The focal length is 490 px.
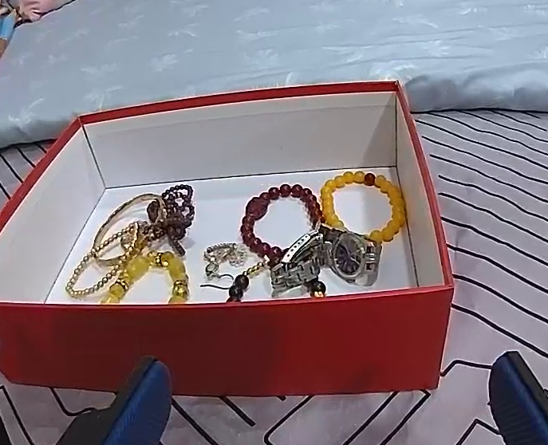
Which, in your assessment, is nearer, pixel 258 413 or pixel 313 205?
pixel 258 413

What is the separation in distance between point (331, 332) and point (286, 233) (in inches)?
5.00

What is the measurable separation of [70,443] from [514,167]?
12.84 inches

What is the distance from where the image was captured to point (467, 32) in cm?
45.9

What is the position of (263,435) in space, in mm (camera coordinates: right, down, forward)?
(-6, 92, 200)

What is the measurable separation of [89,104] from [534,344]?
1.334ft

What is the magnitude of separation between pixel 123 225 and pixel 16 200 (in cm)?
8.5

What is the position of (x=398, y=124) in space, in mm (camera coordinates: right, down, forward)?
(81, -65, 313)

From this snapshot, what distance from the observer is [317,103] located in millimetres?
318

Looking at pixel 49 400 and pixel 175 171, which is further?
pixel 175 171

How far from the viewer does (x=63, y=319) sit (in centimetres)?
19.0

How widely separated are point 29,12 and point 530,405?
1.00 metres

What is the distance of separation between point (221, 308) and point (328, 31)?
39.5 cm

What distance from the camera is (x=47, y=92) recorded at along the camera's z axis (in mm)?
476

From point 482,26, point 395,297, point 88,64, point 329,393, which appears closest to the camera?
point 395,297

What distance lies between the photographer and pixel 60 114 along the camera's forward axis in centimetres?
43.2

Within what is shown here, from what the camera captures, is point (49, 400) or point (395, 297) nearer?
point (395, 297)

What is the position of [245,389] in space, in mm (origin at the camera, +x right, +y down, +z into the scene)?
(-14, 74, 212)

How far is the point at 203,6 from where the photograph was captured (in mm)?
638

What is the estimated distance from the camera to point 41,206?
0.952ft

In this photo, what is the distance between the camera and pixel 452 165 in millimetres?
329

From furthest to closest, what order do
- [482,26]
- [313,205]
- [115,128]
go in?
[482,26]
[115,128]
[313,205]

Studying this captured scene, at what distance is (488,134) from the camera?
1.170ft
